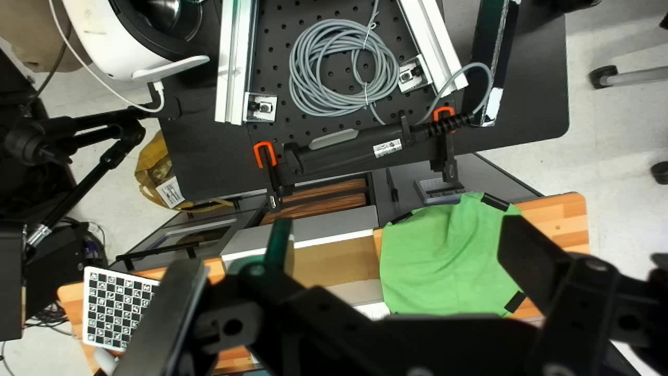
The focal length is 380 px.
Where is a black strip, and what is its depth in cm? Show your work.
Position in the image: (490, 200)
Edge pixels: (483, 196), (508, 208)
Size in the image = √((508 − 483)² + (208 − 196)²) = 28 px
True size ≈ 5.1 cm
Depth = focal length × true size / size in the image = 380 × 5.1 / 28 = 69.2 cm
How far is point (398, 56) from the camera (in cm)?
66.2
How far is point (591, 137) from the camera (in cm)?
123.9
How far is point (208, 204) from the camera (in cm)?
132.0
